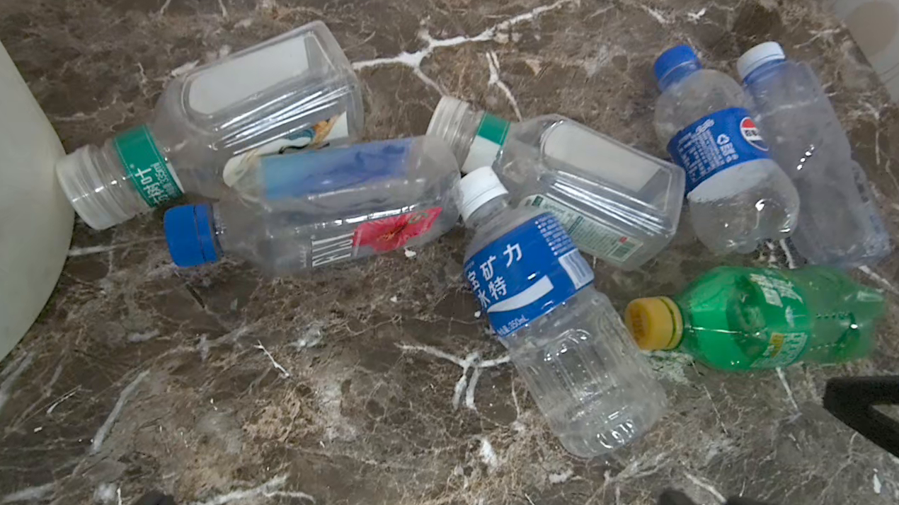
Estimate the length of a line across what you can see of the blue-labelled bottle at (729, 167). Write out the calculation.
Real size ≈ 15.5 cm
Edges: (683, 46), (758, 243)
Size in pixels = sqrt((758 - 683)^2 + (243 - 46)^2) = 211 px
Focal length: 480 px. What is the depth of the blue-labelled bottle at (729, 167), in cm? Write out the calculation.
Depth = focal length * real size / size in pixels = 480 * 15.5 / 211 = 35.3 cm
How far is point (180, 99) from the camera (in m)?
0.251
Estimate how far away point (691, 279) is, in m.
0.354
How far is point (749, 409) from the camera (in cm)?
32.5
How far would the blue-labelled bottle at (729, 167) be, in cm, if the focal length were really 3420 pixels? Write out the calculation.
Depth = focal length * real size / size in pixels = 3420 * 15.5 / 211 = 251.2 cm
